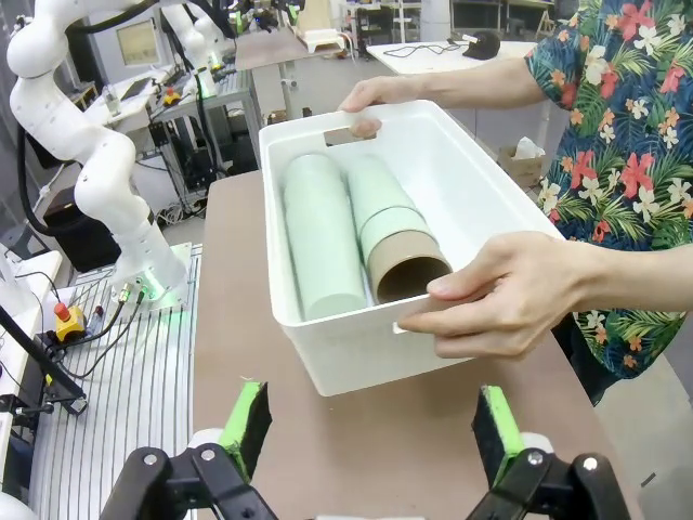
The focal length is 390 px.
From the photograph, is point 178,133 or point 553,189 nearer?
point 553,189

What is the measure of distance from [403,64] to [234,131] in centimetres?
161.5

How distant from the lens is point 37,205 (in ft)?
10.535

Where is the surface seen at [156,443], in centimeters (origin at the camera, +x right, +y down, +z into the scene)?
(-37.9, 34.0, 66.3)

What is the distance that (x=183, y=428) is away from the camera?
0.688 meters

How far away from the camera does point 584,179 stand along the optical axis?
52.6cm

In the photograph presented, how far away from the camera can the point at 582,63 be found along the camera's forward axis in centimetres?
48.9

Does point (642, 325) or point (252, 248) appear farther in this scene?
point (252, 248)

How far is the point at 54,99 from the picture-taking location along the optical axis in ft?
1.798

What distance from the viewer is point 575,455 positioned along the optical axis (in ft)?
1.459

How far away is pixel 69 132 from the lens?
603 millimetres

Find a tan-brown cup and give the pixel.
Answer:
(409, 264)

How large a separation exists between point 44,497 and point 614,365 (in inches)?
46.08

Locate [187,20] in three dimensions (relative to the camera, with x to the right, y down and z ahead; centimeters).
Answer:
(-82.8, -131.4, 161.5)

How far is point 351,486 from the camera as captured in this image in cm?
46.7

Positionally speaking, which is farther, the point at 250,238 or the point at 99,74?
the point at 99,74

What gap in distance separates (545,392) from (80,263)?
8.340ft

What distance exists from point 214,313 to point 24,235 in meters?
2.338
